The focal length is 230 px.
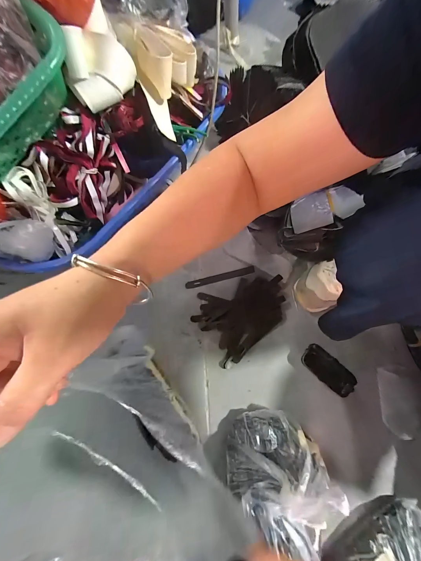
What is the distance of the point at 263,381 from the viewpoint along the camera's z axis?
0.48 metres

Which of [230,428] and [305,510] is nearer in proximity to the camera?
[305,510]

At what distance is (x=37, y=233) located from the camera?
358 mm

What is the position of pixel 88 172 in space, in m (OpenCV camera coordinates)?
(-0.206, -0.184, 0.404)

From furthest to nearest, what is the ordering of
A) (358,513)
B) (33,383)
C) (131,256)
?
(358,513) > (131,256) > (33,383)

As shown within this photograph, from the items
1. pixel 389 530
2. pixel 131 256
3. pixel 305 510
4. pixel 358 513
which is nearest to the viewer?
pixel 131 256

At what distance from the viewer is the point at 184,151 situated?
45.1 centimetres

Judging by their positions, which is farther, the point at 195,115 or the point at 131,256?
the point at 195,115

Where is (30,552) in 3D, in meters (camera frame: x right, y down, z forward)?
(-0.293, 0.446, 0.399)

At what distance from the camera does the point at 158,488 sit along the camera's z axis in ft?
1.55

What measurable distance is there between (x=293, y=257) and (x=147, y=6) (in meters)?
0.54

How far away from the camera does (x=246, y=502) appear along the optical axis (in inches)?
14.47

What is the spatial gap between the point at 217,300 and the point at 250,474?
317 mm

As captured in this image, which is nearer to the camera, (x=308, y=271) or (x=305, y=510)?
(x=305, y=510)

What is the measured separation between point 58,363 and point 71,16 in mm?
489

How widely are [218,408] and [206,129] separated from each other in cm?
55.4

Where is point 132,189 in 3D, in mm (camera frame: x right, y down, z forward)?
(-152, -183, 471)

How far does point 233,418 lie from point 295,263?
0.36 meters

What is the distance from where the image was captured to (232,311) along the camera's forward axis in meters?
0.52

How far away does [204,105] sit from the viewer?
0.46 m

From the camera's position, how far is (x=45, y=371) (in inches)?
4.99

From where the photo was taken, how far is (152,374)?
33.5cm

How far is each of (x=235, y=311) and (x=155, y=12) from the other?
56.3cm
